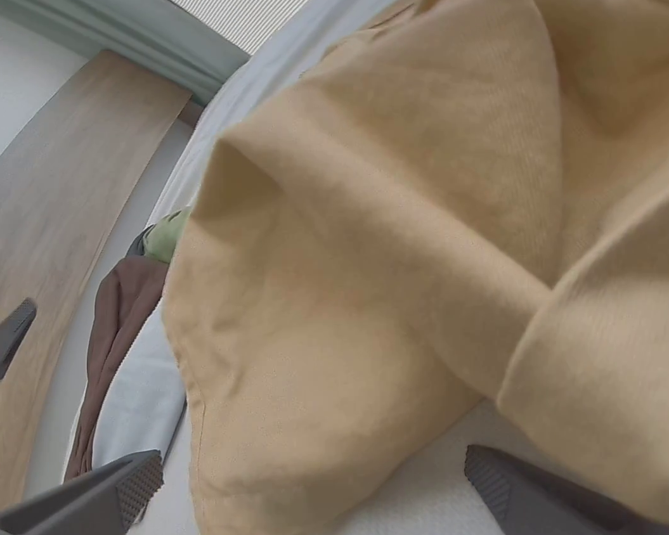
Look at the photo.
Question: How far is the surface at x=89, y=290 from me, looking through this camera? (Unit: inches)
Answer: 27.2

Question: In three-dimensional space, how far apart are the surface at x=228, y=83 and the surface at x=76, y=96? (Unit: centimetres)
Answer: 50.3

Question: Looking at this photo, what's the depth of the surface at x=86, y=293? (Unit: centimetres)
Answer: 68.5

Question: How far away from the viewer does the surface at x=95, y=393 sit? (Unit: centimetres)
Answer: 28.1

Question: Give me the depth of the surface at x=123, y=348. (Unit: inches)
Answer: 10.9

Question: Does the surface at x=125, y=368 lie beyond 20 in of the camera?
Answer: No

